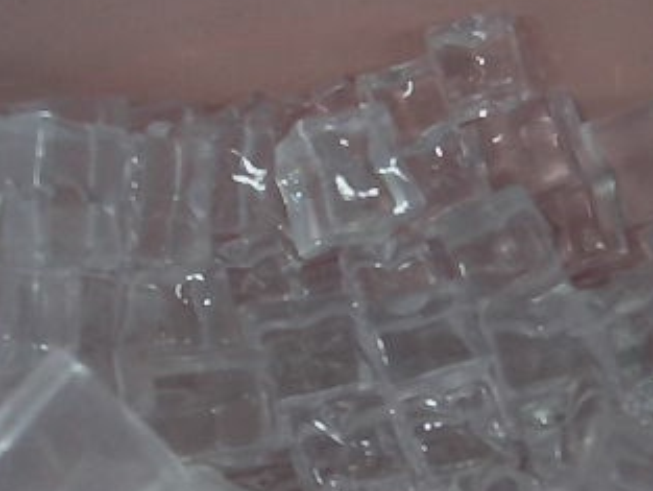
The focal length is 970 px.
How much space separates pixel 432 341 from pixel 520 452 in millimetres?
28

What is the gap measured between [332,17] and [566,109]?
5.8cm

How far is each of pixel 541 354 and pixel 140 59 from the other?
109mm

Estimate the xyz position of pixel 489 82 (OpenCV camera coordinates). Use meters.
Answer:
(0.036, -0.036, 0.220)

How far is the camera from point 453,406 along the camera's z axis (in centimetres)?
18.4

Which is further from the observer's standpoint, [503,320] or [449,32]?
[449,32]

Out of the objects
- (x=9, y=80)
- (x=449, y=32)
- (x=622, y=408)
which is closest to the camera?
(x=622, y=408)

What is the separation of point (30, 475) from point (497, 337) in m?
0.100

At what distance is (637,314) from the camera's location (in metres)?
0.186

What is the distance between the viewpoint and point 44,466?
0.406 ft

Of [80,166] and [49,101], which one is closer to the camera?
[80,166]

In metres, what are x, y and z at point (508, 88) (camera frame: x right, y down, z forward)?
(0.040, -0.035, 0.220)

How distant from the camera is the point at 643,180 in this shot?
21.0 cm

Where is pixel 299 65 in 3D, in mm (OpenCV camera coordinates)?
(-6, -43, 234)

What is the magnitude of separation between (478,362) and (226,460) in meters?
0.052

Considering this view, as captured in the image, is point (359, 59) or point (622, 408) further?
point (359, 59)

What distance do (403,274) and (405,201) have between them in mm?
16

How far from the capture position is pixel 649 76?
0.713 feet

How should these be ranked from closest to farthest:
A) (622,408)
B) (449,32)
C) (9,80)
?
(622,408) < (9,80) < (449,32)

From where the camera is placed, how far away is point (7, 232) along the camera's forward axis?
0.574 ft

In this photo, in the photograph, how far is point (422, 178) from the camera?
20.8 cm

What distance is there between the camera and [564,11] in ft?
0.723

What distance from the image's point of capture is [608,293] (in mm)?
194
